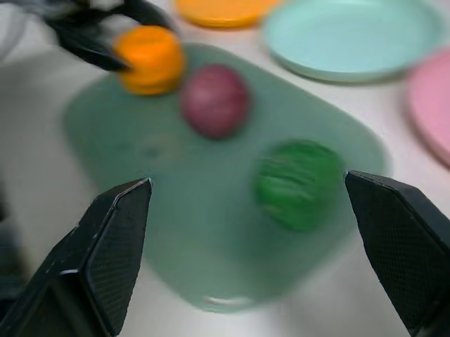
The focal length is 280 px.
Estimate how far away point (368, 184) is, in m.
0.085
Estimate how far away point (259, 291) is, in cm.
16.9
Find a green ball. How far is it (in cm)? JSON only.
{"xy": [297, 184], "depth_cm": 16.5}
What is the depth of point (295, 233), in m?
0.186
